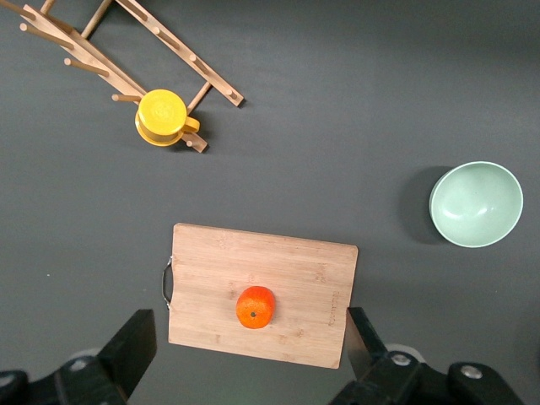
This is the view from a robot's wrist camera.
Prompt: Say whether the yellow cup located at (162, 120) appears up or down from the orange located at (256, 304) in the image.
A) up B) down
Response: A) up

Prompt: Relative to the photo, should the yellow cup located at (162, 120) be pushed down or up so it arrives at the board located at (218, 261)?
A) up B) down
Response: B) down

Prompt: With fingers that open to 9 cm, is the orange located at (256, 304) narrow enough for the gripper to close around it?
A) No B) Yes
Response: B) Yes

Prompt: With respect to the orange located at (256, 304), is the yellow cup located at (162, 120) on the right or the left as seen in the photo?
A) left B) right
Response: A) left

